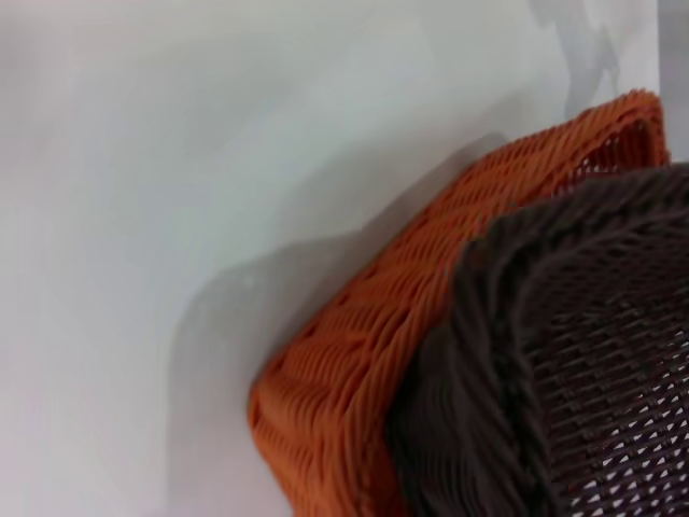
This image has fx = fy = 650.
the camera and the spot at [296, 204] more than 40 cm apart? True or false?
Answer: False
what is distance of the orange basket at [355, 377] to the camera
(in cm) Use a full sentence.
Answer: The estimated depth of the orange basket at [355, 377] from the camera is 23 cm.
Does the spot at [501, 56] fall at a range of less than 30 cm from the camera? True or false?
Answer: False
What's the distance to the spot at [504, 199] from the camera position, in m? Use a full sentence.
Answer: Measured from the camera, the spot at [504, 199] is 0.30 m away.
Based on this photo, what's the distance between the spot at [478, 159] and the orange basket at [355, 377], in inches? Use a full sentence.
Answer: The distance separating the spot at [478, 159] and the orange basket at [355, 377] is roughly 8 in.
